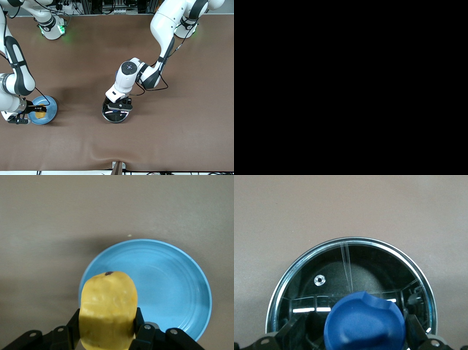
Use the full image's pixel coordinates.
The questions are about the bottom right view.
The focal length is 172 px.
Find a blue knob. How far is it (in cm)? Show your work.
Position in the image: (364, 329)
Endpoints: (324, 327), (405, 327)
Apparent size = 405 - 324 = 81 px
Real size ≈ 5.9 cm
Distance from the camera = focal length · real size / apparent size = 172 · 5.9 / 81 = 12.5 cm
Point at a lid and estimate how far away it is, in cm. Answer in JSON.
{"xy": [369, 265], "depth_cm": 24.3}
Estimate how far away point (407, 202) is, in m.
0.299
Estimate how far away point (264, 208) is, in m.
0.258
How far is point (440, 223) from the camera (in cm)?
30.3
